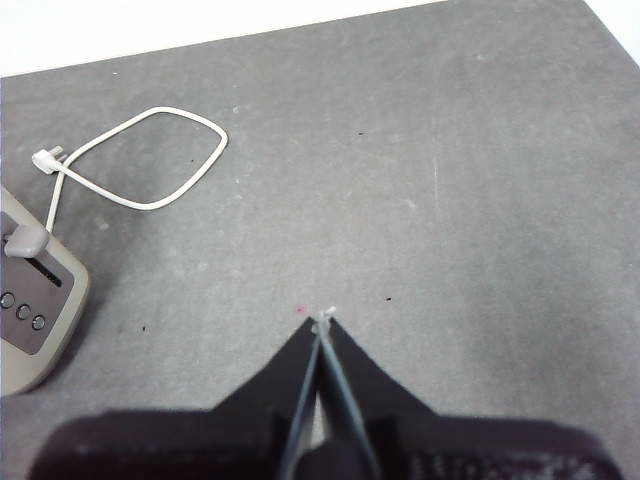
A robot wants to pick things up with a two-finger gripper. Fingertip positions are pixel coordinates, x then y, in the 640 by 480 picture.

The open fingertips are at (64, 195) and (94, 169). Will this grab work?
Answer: Yes

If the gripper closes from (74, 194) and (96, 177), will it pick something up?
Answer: Yes

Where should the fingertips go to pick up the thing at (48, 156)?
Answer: [[76, 192], [95, 178]]

